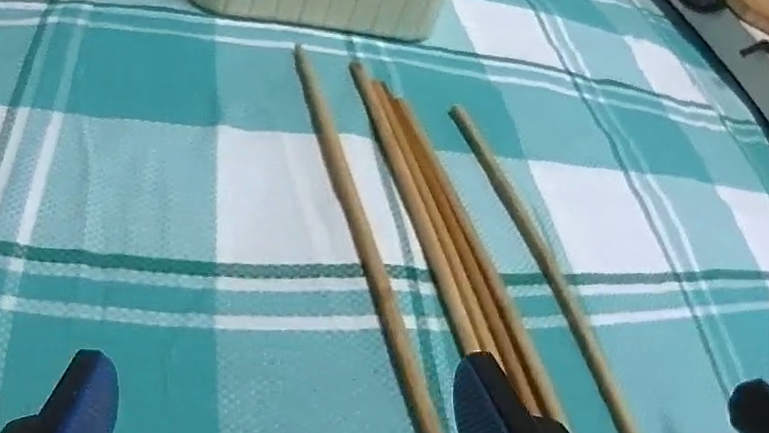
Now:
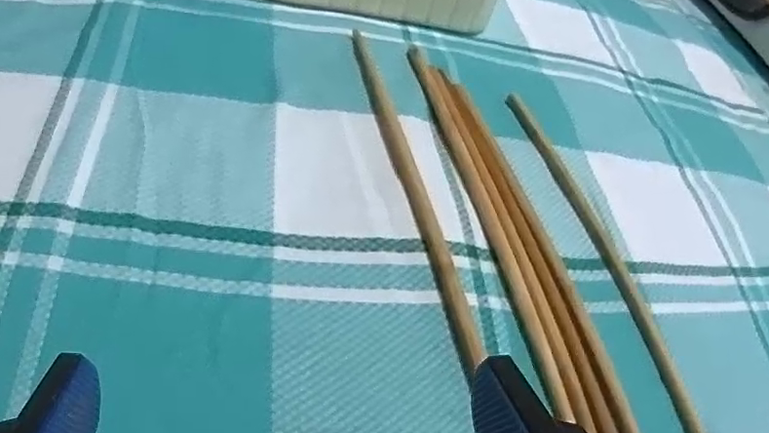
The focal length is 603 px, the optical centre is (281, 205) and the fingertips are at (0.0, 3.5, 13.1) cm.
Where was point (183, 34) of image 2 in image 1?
[127, 54]
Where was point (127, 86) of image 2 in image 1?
[72, 113]
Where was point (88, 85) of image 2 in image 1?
[33, 113]
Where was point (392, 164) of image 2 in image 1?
[332, 186]
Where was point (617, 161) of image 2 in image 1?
[561, 169]
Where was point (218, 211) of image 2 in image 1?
[163, 242]
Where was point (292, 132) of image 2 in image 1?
[234, 156]
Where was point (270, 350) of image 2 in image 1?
[216, 381]
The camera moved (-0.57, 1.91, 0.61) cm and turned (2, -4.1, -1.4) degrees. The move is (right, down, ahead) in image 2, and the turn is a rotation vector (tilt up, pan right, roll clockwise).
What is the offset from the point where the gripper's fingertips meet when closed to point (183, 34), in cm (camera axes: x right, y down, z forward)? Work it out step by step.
Same point in image 1: (127, 54)
Lens distortion: small
With the camera's turn undone = (127, 54) rotated by (-2, 4.1, 1.4) degrees = (177, 75)
Disparity in y = 75 - 34 = 41 px
Pixels from centre = 75 - 205 = -130 px
Depth = (focal length · move down - pixels from centre · move ahead) / disparity = (603 · 1.91 - (-130) · 0.61) / 41 = (1151.73 - (-79.3)) / 41 = 1231.03 / 41 = 30.0 cm
Right of the camera ≈ -5.1 cm
Down from the camera ≈ -8.8 cm
From the fingertips = (right, down, depth) - fingertips = (-5.1, -8.8, 30.0) - (0.0, 3.5, 13.1) = (-5.1, -12.3, 16.9) cm
Between the fingers? no
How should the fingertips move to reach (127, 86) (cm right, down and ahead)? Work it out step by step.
Same point in image 1: (72, 113)
Lens distortion: small
With the camera's turn undone = (72, 113) rotated by (-2, 4.1, 1.4) degrees = (122, 132)
Disparity in y = 132 - 86 = 46 px
Pixels from centre = 132 - 205 = -73 px
Depth = (focal length · move down - pixels from centre · move ahead) / disparity = (603 · 1.91 - (-73) · 0.61) / 46 = (1151.73 - (-44.53)) / 46 = 1196.26 / 46 = 26.0 cm
Right of the camera ≈ -6.9 cm
Down from the camera ≈ -5.3 cm
From the fingertips = (right, down, depth) - fingertips = (-6.9, -5.3, 26.0) - (0.0, 3.5, 13.1) = (-6.9, -8.8, 12.9) cm
Between the fingers? no
